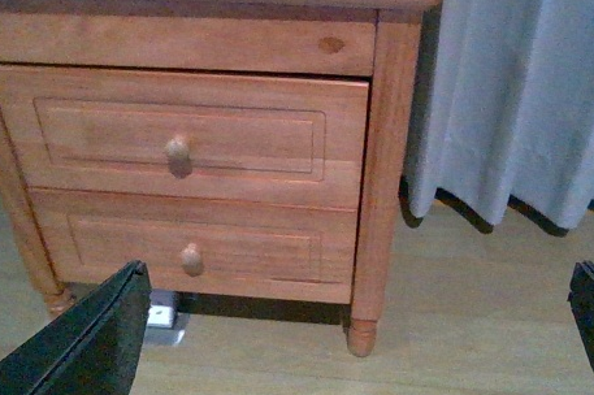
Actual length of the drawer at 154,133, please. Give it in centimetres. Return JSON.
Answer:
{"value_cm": 37.8}
